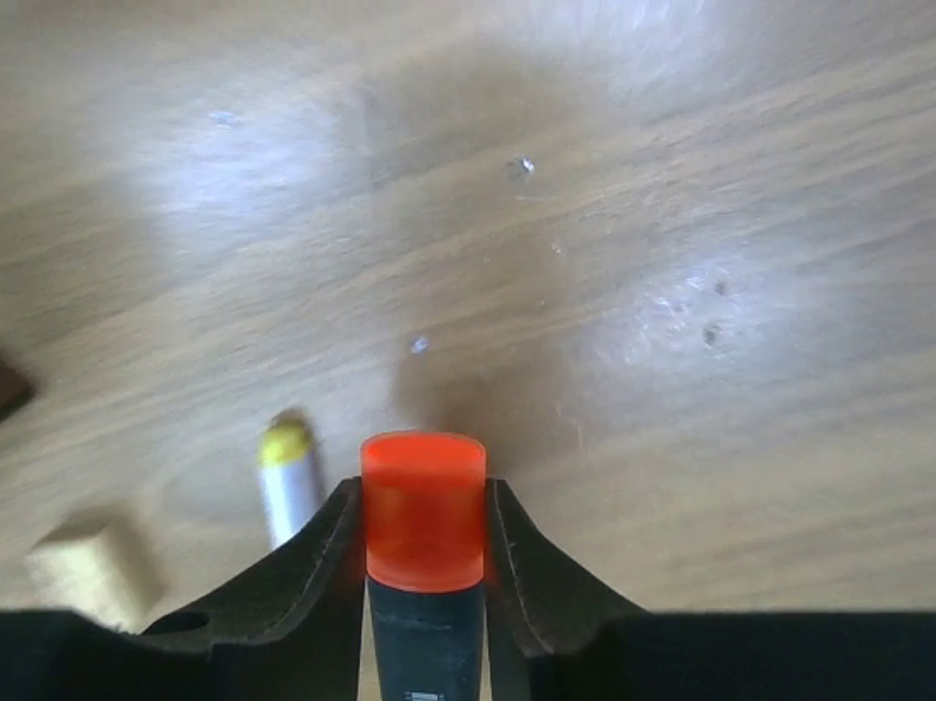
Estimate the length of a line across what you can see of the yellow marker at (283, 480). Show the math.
Actual size ≈ 1.6 cm
Edge pixels: (262, 484), (320, 474)
Size in pixels = √((320 - 262)² + (484 - 474)²) = 59 px
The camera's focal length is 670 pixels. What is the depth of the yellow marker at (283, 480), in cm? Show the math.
Depth = focal length × actual size / size in pixels = 670 × 1.6 / 59 = 18.2 cm
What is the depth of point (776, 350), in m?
0.16
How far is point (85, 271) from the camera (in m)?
0.17
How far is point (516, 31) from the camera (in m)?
0.14
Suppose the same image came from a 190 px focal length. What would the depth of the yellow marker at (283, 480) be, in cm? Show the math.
Depth = focal length × actual size / size in pixels = 190 × 1.6 / 59 = 5.2 cm
